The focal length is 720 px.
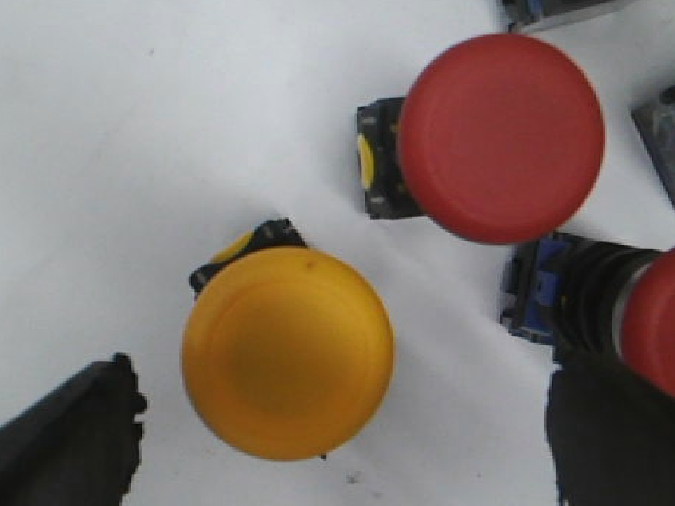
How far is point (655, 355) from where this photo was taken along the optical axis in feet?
0.443

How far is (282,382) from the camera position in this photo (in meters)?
0.128

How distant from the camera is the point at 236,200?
19.9 cm

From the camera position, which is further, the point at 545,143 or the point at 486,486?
the point at 486,486

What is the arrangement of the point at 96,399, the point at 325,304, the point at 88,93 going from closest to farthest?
the point at 96,399 → the point at 325,304 → the point at 88,93

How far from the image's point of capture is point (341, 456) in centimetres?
20.8

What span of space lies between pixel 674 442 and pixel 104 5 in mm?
171

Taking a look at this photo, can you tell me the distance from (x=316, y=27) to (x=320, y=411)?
11.4 cm

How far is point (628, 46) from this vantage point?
20.7cm

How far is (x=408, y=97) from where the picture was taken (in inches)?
5.11

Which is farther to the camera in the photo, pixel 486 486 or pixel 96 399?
pixel 486 486

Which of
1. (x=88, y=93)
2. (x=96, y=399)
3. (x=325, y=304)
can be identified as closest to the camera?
(x=96, y=399)

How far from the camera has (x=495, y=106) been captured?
0.421 ft

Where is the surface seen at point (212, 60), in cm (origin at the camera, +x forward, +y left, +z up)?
(19.6, 3.4, 5.2)

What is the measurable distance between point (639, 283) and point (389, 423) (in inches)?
3.67

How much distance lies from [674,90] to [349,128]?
8.8 centimetres

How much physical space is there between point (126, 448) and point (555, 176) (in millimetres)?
87

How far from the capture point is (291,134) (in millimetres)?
199

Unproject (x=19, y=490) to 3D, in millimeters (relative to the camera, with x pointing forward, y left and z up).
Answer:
(79, 34, -26)

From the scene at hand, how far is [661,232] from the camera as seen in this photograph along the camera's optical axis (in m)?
0.212

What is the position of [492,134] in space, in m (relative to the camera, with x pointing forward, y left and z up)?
(0.128, -0.028, 0.021)

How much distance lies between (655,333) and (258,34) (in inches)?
4.96

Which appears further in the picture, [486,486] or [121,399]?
[486,486]
